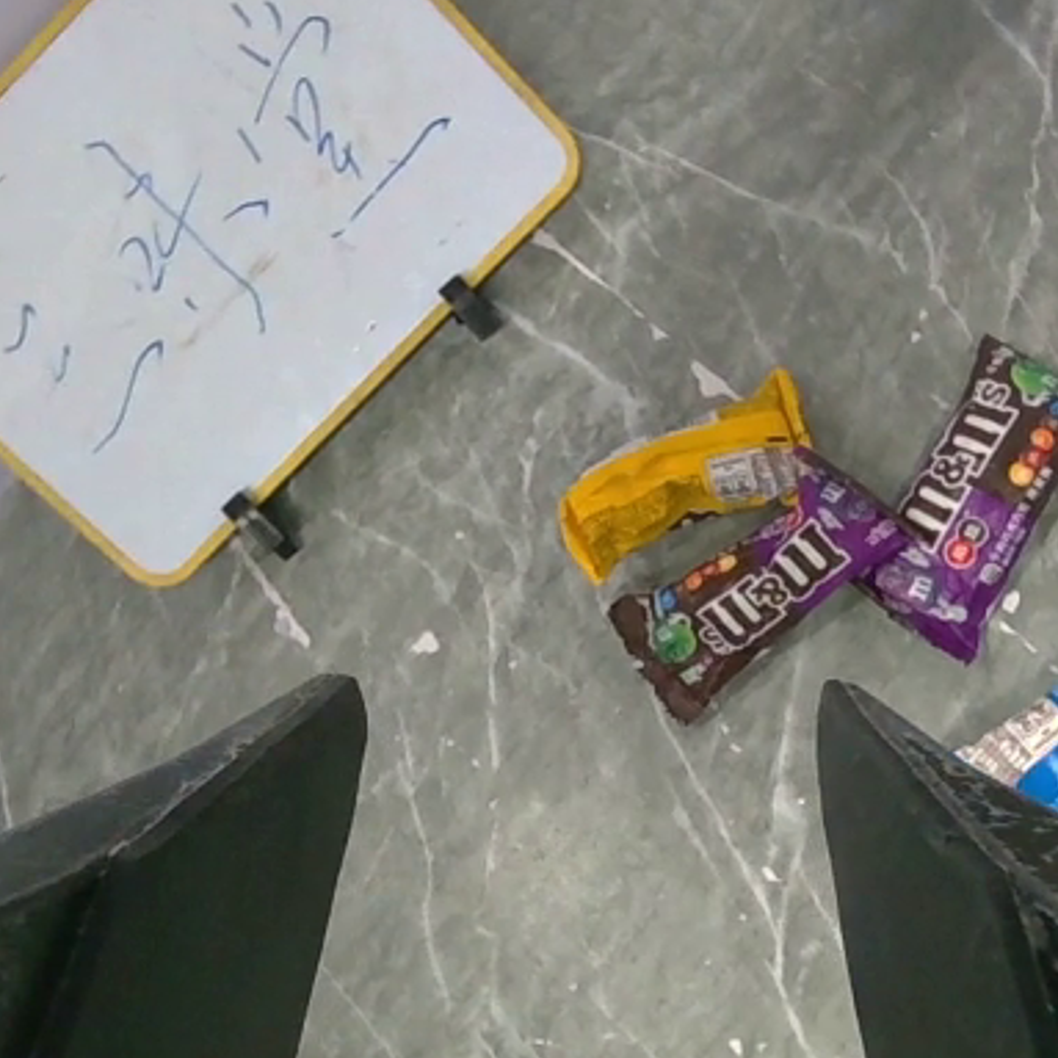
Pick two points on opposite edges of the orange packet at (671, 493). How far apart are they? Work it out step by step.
Actual size ≈ 11.0 cm
Endpoints: (568, 548), (802, 425)
Size in the image = sqrt((802 - 568)^2 + (548 - 425)^2) = 264 px
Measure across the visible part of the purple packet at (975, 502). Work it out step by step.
Actual size ≈ 11.3 cm
Endpoints: (904, 624), (1053, 372)
Size in the image = sqrt((1053 - 904)^2 + (624 - 372)^2) = 293 px
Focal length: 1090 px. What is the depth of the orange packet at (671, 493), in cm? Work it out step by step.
Distance from the camera = focal length * actual size / size in the image = 1090 * 11.0 / 264 = 45.4 cm
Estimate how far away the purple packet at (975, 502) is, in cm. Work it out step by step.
Distance from the camera = focal length * actual size / size in the image = 1090 * 11.3 / 293 = 42.0 cm
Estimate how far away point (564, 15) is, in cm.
56.4
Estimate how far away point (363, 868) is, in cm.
49.2
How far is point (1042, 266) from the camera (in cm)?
45.2
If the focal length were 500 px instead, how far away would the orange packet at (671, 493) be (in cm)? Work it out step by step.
Distance from the camera = focal length * actual size / size in the image = 500 * 11.0 / 264 = 20.8 cm
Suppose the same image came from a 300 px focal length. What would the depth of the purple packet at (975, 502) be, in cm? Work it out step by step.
Distance from the camera = focal length * actual size / size in the image = 300 * 11.3 / 293 = 11.6 cm
